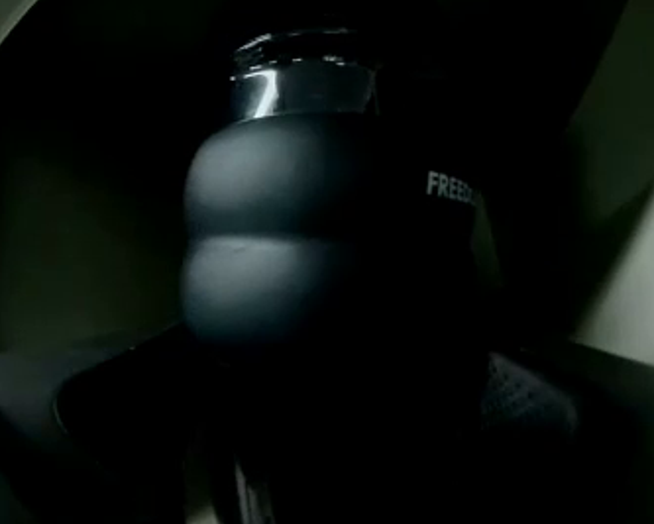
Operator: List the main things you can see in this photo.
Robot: A dark, rounded bottle-like object with a shiny top is in view, with dark gripper parts below it.
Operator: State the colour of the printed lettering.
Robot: The lettering is white or light grey.
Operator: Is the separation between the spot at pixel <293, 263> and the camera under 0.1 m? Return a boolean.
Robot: true
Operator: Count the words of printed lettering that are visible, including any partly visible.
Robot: One, partly visible.
